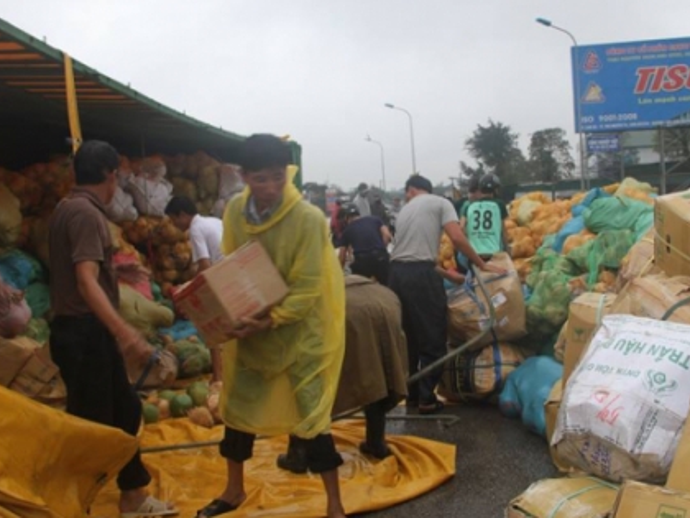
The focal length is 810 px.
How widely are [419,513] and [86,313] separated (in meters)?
1.81

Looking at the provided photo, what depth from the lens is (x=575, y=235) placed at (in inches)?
318

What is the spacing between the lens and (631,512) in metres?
2.08

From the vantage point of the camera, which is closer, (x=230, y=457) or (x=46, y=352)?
(x=230, y=457)

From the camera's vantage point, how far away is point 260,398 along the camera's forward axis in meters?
3.50

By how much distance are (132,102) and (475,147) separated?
193ft

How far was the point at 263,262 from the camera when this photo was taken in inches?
129

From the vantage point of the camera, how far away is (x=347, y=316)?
167 inches

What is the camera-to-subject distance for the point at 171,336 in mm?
7017

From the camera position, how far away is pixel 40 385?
527cm

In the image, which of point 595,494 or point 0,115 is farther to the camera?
point 0,115

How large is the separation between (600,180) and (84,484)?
96.8 ft

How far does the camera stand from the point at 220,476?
453 centimetres

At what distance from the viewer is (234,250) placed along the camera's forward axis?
3636 mm

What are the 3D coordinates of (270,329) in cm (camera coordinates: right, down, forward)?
(-31, 29, 339)

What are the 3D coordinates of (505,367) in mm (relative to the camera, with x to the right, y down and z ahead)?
(1151, 780, 5765)

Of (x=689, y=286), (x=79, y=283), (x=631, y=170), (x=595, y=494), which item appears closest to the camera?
(x=595, y=494)

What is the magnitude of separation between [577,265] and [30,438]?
16.3 feet

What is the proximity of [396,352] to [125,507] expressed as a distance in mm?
1544

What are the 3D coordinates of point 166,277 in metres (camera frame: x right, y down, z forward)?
(-1.69, 0.17, 7.84)

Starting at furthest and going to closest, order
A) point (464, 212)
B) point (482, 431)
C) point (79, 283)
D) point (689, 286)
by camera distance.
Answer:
point (464, 212) → point (482, 431) → point (689, 286) → point (79, 283)

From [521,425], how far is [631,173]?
31.5 m

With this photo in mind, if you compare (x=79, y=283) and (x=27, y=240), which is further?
(x=27, y=240)
